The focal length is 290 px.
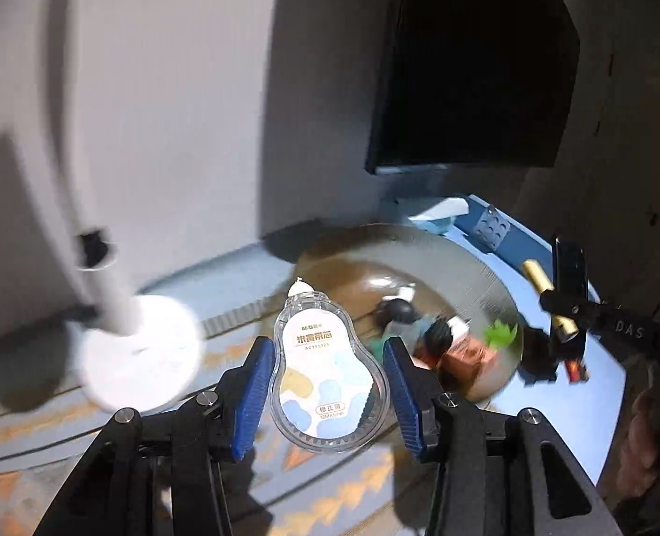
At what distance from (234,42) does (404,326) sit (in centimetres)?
36.2

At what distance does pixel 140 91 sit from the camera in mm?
197

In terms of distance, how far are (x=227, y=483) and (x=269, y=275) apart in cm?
27.0

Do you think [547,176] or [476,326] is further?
[547,176]

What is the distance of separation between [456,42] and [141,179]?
1.317 ft

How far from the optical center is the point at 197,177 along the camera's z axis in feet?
0.971

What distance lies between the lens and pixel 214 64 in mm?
225

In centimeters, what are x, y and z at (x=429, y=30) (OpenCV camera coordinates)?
(10.9, -25.7, 21.9)

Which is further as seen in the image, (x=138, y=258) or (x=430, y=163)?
(x=430, y=163)

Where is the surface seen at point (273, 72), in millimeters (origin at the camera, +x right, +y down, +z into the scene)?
(-63, -222, 268)

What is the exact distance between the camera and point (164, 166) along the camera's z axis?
263mm

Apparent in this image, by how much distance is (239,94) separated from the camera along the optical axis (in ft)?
0.866

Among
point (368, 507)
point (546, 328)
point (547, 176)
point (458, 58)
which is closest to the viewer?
point (368, 507)

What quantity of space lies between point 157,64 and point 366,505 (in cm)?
45.1

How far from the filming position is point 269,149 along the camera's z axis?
33.0cm

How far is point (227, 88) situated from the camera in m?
0.252

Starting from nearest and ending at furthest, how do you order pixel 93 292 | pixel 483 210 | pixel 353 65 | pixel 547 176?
pixel 93 292 < pixel 353 65 < pixel 483 210 < pixel 547 176

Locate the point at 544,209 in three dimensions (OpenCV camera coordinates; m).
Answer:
(1.131, -0.310, 1.192)

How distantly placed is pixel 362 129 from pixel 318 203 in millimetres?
133

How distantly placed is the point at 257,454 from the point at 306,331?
0.562 ft

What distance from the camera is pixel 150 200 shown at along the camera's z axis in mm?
274

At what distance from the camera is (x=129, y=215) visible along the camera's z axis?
0.873 feet

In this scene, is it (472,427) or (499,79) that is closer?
(472,427)
